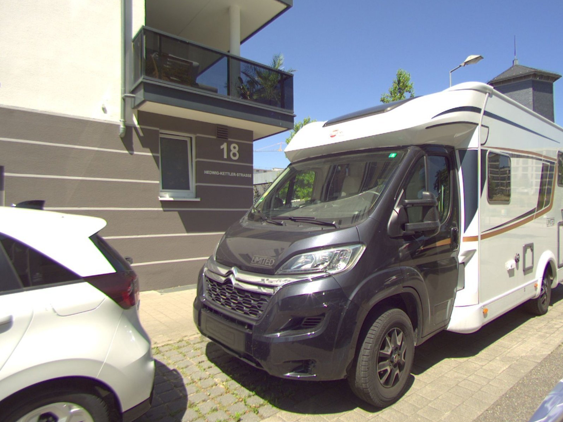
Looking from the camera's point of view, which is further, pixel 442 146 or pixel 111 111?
pixel 111 111

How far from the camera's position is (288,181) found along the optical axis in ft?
14.3

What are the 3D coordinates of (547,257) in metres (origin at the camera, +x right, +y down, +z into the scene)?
(3.75, 0.63, 4.85)

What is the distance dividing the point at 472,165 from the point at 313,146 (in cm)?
165

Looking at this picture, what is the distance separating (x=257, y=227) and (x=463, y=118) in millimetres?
2210

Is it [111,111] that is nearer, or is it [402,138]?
[402,138]

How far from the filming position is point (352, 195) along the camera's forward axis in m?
4.50

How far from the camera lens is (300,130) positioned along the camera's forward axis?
4.60m

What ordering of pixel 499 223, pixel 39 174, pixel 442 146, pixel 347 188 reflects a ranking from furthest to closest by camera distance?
pixel 39 174 > pixel 347 188 > pixel 499 223 > pixel 442 146

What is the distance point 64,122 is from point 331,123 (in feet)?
15.0

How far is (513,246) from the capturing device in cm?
404

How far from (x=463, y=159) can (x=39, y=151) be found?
6155 mm

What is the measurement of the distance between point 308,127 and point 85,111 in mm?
4061

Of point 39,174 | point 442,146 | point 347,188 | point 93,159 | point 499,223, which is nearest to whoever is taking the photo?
point 442,146

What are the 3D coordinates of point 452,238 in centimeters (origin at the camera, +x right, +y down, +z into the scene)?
(164, 25, 333)

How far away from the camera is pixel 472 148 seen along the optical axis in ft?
11.4

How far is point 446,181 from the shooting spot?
3450mm

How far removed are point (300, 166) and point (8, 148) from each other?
459 centimetres

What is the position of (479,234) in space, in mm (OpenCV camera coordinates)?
(1990, 228, 3473)

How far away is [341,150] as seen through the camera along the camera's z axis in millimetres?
3780

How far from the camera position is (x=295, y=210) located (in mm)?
3357

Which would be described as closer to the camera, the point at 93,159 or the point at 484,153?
the point at 484,153

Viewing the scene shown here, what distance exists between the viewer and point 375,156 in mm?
3428
